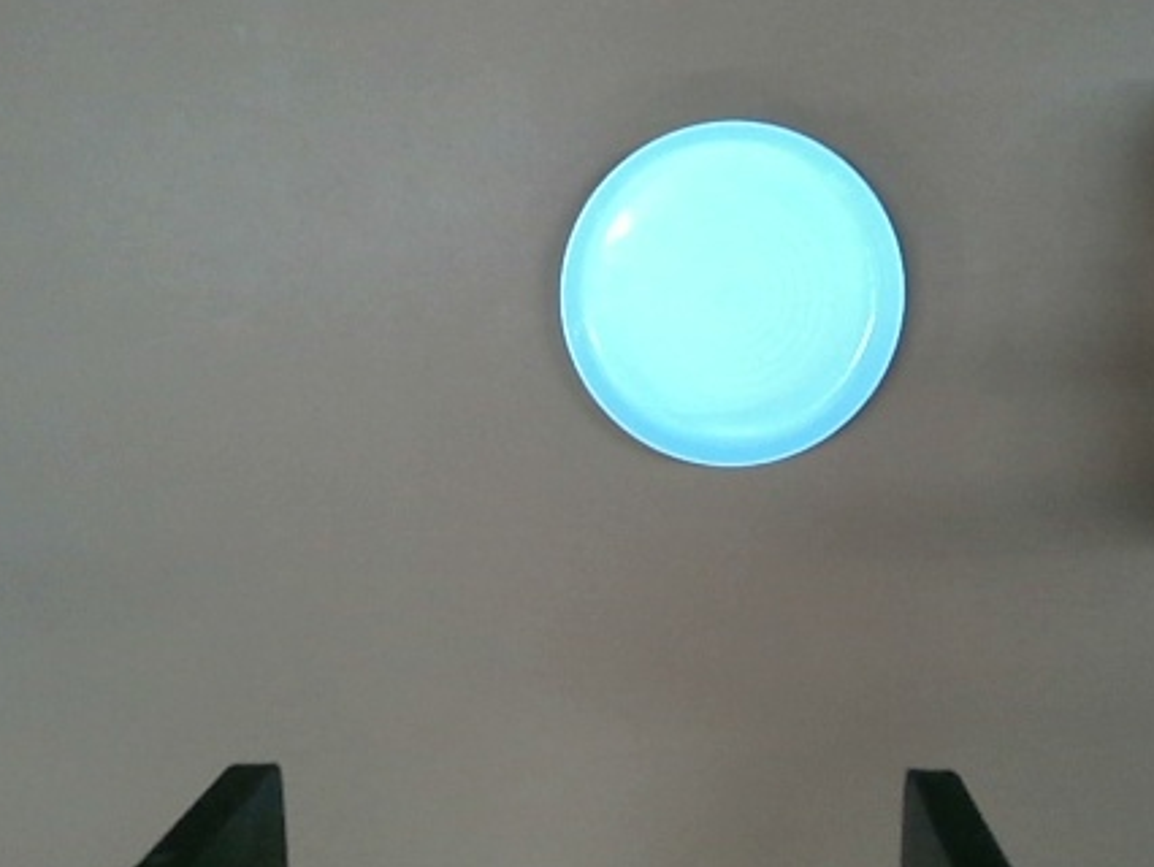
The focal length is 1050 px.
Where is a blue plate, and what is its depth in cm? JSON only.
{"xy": [732, 277], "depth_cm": 58.0}
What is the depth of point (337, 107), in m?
0.580
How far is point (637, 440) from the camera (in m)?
0.603
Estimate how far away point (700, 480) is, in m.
0.606
